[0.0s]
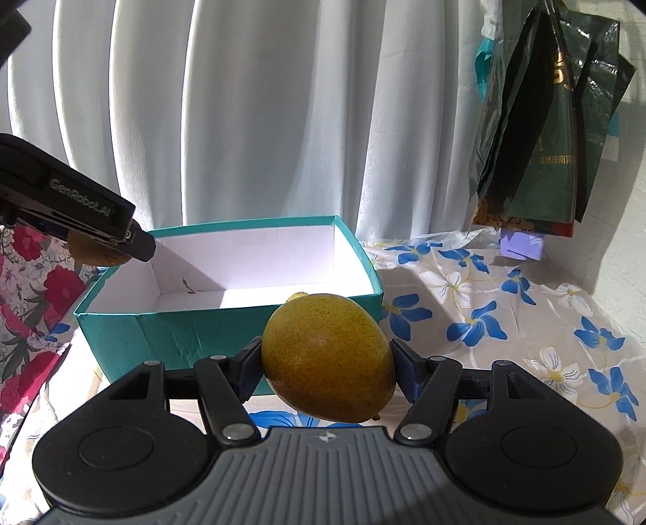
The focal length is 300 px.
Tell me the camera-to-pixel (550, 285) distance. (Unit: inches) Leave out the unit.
17.8
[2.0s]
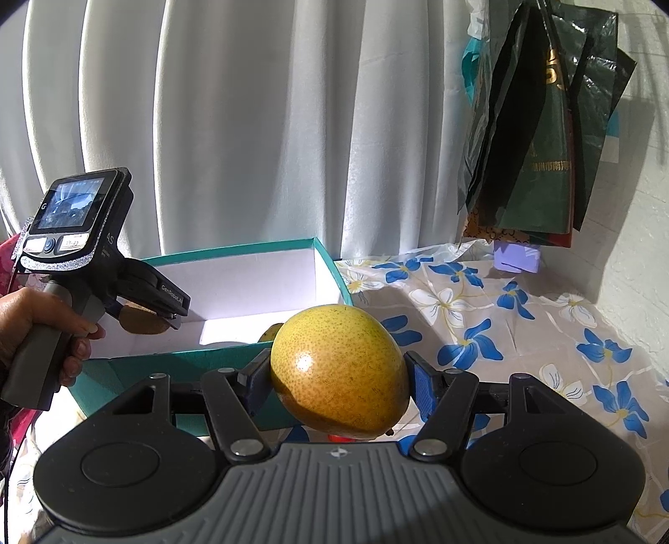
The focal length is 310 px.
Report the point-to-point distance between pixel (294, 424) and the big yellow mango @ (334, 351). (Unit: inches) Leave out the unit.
8.0
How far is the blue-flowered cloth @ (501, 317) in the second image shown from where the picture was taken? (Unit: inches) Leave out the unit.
15.7
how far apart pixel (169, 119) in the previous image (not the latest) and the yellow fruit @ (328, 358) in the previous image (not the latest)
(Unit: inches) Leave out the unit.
20.7
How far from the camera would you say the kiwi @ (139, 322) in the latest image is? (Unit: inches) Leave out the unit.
10.2
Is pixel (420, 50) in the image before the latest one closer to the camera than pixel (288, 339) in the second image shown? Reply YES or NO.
NO.
